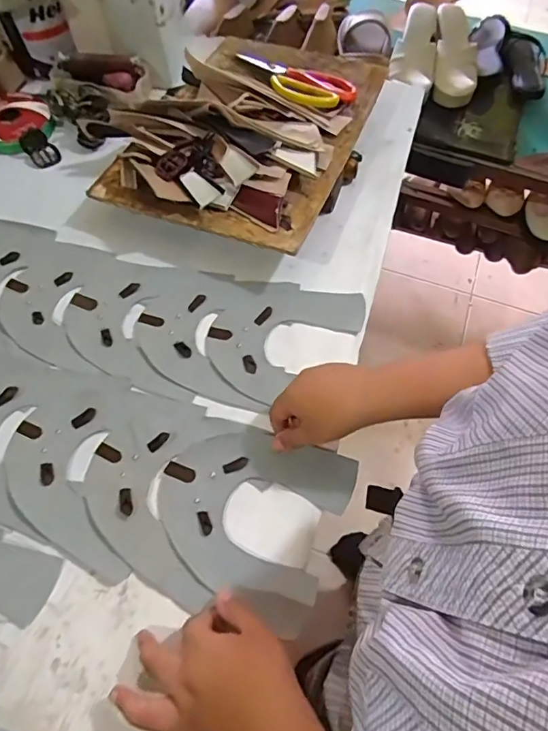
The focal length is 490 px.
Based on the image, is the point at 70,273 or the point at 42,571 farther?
the point at 70,273

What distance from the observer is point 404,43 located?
0.81m

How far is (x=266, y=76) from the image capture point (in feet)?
2.17

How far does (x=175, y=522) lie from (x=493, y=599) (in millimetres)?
332

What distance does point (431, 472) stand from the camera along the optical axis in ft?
0.85

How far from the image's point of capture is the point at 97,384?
52.6 centimetres

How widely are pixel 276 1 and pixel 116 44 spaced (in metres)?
0.51

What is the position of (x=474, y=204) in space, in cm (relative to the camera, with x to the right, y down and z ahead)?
(43.8, -35.1, 100.8)

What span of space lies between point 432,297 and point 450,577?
1.31m

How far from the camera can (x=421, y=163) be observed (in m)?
0.88

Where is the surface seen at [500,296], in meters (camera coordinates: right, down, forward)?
(0.683, -0.212, 1.419)

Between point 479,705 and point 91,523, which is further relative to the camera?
point 91,523

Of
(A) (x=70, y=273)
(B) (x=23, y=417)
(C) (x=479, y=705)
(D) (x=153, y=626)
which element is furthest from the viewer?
(A) (x=70, y=273)

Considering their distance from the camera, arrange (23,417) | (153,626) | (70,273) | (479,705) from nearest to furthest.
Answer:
(479,705), (153,626), (23,417), (70,273)

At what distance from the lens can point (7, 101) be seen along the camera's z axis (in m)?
0.69

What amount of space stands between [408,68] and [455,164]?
0.20 metres

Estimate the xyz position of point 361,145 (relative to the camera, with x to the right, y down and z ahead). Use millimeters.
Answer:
(121, -304, 642)

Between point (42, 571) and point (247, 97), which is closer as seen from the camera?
point (42, 571)

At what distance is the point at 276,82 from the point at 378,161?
0.559ft

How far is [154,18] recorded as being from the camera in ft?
2.03

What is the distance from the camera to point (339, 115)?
0.61m

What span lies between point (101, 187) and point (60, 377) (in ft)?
0.72

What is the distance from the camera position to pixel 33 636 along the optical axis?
0.45m
